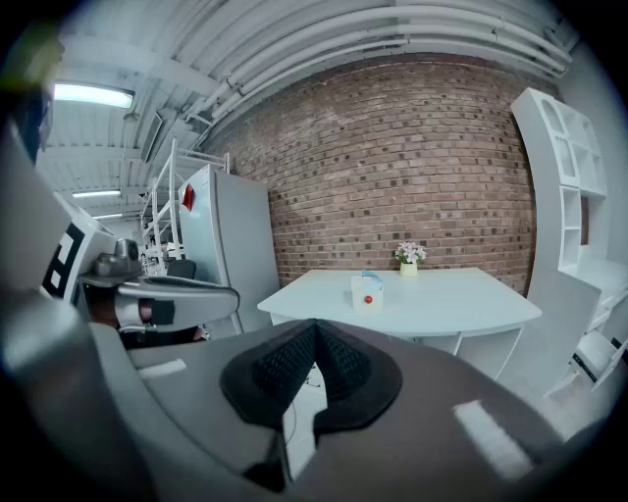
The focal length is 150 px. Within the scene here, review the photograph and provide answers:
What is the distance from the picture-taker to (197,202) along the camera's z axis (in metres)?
0.74

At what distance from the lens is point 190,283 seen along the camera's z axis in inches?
4.05

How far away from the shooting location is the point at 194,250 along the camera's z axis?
0.84 meters

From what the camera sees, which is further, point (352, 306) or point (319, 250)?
point (319, 250)

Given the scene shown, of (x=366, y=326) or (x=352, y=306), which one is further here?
(x=352, y=306)

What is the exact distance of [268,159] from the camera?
1.18m

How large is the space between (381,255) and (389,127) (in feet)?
2.87

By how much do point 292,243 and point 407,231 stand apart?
0.86 meters

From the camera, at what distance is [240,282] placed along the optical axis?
0.88 meters

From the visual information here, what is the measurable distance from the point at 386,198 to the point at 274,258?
37.70 inches

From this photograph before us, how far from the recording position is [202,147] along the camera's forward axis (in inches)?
62.69

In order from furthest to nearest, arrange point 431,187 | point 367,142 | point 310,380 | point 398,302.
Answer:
point 367,142 > point 431,187 > point 310,380 > point 398,302

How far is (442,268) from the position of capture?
796 millimetres

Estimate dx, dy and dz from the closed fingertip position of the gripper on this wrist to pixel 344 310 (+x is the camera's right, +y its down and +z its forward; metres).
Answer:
(0.118, 0.193, 0.450)

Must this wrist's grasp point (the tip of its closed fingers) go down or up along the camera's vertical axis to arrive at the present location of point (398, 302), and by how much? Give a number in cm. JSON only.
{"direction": "down", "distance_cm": 17.0}

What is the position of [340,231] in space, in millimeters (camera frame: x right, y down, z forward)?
(165, -117, 1041)

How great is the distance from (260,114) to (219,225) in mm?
1277

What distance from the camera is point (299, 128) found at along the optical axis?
1012 millimetres

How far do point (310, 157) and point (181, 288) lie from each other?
46.61 inches

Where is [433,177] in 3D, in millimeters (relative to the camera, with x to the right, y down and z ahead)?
(726, -440, 734)

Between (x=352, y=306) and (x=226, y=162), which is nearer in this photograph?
(x=352, y=306)

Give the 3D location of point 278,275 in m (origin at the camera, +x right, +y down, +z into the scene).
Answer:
(-0.357, 0.247, 1.333)

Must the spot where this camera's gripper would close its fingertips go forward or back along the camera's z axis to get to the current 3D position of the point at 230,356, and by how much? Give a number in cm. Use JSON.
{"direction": "back", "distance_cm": 5.8}

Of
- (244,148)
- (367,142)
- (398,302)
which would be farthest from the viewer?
(244,148)

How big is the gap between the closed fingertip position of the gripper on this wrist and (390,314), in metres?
0.50

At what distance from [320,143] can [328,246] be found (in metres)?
0.78

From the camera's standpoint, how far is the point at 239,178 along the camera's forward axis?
0.89 m
